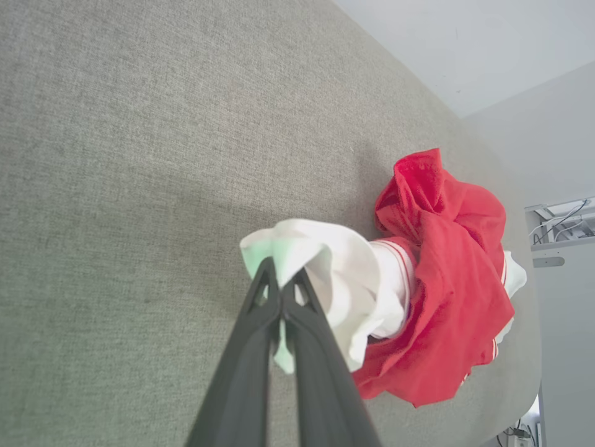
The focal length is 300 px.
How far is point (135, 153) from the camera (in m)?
0.156
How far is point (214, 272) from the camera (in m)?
0.170
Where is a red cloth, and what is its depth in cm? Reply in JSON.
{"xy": [458, 331], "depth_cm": 19.4}
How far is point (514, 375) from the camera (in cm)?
42.7
